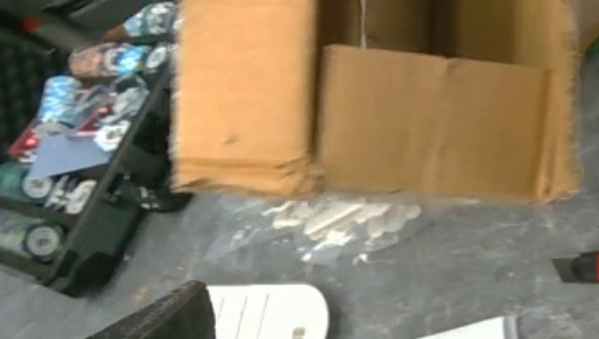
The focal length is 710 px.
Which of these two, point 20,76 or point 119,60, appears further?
point 20,76

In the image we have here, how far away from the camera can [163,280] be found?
0.655m

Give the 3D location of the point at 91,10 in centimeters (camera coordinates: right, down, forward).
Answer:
(-6.0, -4.7, 23.0)

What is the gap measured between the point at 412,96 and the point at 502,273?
0.883ft

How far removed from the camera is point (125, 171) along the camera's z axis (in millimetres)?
697

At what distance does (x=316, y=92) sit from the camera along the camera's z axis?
20.5 cm

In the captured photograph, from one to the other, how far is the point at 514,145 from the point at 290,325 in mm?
344

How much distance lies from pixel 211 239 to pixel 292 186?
45.2cm

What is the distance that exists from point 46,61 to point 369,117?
2.445ft

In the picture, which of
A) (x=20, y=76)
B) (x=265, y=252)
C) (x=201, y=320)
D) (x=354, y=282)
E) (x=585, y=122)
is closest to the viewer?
(x=201, y=320)

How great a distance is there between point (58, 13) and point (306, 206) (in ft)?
1.214

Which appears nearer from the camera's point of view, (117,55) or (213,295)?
(213,295)

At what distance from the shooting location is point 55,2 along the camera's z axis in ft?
0.716

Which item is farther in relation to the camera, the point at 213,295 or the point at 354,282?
the point at 213,295

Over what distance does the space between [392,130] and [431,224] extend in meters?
0.304

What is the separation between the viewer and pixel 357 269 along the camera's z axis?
515 millimetres

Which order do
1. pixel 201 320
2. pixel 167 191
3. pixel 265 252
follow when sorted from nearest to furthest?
pixel 201 320 < pixel 265 252 < pixel 167 191

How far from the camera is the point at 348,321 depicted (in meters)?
0.496

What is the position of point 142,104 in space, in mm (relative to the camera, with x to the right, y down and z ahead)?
(-144, -61, 720)

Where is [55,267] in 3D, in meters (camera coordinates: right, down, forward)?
(-0.211, 0.088, 0.672)

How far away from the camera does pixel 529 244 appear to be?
0.432 m

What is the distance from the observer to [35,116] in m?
0.862

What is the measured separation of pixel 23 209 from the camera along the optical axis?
754 mm
